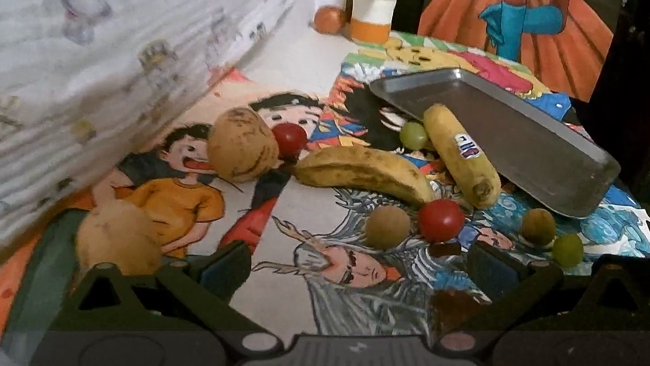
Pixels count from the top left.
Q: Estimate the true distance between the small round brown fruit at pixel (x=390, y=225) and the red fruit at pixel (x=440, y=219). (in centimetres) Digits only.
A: 3.5
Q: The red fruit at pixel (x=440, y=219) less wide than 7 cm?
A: yes
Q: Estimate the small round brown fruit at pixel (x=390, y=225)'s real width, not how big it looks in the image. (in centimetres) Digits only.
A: 2.8
